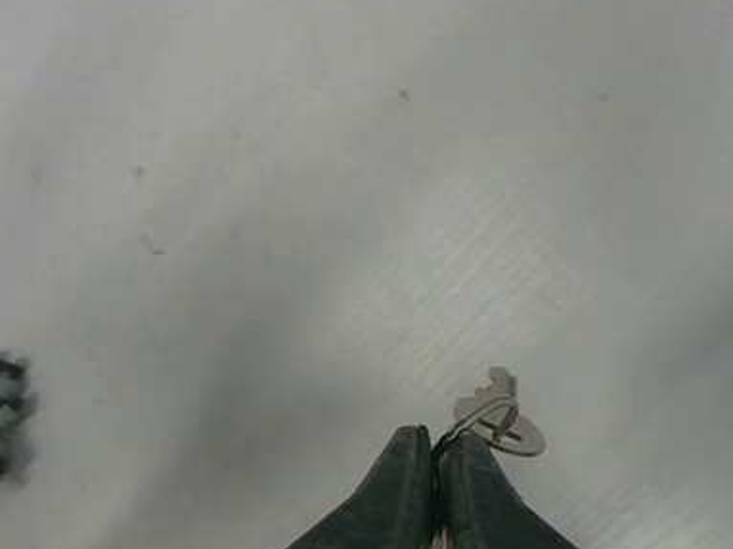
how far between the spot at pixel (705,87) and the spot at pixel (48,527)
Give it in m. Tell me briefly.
0.302m
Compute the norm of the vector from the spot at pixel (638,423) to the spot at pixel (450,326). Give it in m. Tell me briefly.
About 0.072m apart.
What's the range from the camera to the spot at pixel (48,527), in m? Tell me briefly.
The camera is 0.348m from the spot at pixel (48,527).
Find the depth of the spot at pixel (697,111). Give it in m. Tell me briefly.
0.262m, roughly.
